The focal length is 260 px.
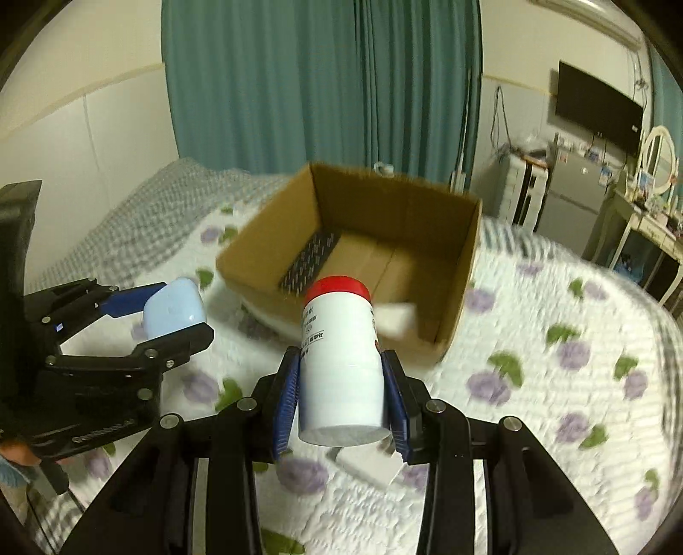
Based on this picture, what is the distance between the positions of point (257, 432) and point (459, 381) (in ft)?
0.763

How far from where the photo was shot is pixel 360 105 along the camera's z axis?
5.781ft

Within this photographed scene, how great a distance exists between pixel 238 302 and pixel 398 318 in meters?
0.207

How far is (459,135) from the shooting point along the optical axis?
162.1 cm

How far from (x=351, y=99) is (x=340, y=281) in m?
2.079

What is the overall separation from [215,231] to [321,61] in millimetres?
1548

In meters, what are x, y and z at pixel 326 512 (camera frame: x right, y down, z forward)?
(-0.011, 0.178, 0.151)

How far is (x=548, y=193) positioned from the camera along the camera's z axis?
1126mm

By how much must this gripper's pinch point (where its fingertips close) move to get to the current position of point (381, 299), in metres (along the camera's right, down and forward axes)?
(0.048, -0.021, 0.183)

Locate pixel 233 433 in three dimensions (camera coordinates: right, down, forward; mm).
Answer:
(-30, 41, 61)

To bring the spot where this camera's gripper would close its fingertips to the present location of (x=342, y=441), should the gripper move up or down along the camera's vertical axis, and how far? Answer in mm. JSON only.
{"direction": "down", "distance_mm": 24}

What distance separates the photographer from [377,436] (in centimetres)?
8.9

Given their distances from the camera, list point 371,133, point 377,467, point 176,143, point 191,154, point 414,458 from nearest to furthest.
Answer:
point 414,458 < point 377,467 < point 176,143 < point 191,154 < point 371,133

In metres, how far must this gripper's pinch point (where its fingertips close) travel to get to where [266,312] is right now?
0.144

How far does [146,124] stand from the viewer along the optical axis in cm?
60.7

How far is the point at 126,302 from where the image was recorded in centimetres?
14.4

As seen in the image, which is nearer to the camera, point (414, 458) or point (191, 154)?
point (414, 458)

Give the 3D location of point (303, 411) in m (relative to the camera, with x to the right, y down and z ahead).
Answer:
(-0.014, 0.047, 0.090)

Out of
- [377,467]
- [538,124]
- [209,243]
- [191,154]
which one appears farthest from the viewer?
[538,124]

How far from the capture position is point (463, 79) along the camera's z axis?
1319 millimetres

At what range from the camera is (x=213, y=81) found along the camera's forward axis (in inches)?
31.20

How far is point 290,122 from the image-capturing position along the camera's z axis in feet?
4.154

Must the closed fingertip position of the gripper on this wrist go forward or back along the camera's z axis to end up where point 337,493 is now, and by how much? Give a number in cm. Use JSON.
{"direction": "forward", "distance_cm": 3.9}

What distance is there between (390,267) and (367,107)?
204.4 centimetres

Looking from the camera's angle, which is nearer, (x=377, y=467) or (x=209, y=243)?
(x=377, y=467)

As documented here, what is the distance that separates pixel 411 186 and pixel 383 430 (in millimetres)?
267

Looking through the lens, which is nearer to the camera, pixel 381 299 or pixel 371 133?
pixel 381 299
